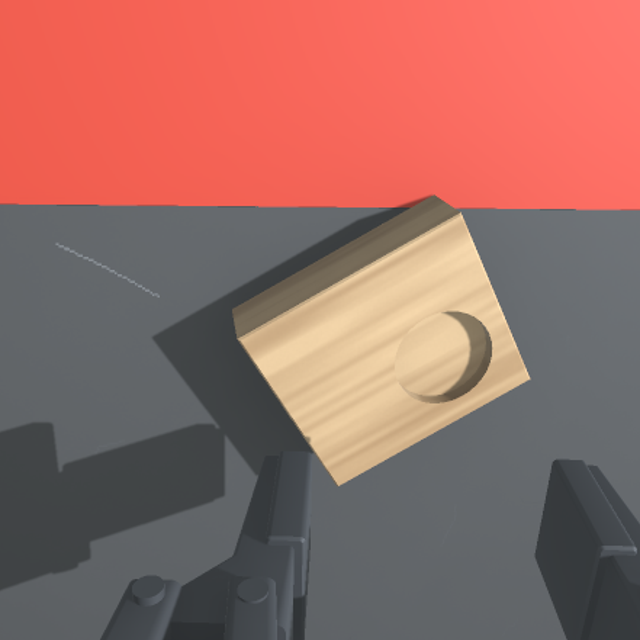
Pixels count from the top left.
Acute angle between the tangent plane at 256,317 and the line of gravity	0 deg
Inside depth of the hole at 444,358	0.004 m
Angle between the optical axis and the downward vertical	26 deg
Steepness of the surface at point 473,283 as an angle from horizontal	0 deg
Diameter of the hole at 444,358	0.026 m
